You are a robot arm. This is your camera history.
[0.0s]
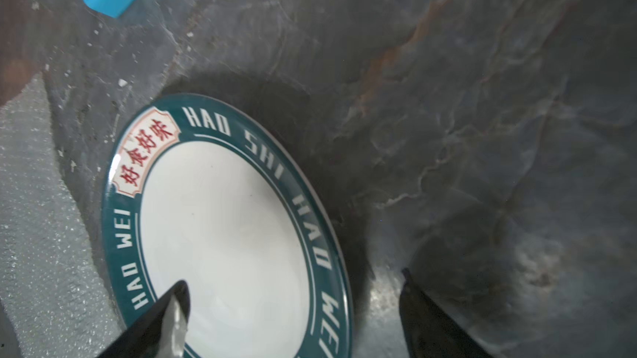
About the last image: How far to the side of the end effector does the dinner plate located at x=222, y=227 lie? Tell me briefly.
46 mm left, approximately.
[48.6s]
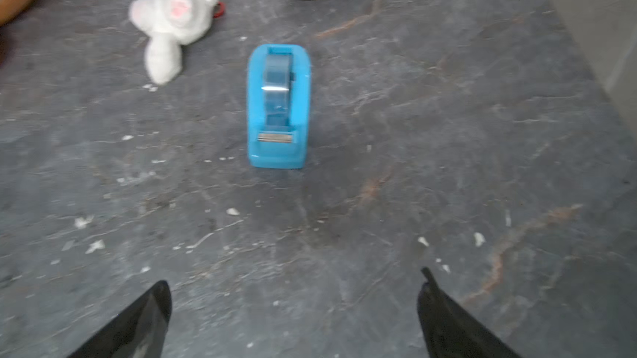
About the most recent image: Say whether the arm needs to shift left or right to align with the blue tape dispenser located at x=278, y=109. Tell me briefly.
Should be left.
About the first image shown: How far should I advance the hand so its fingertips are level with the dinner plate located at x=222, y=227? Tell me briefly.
46 mm more.
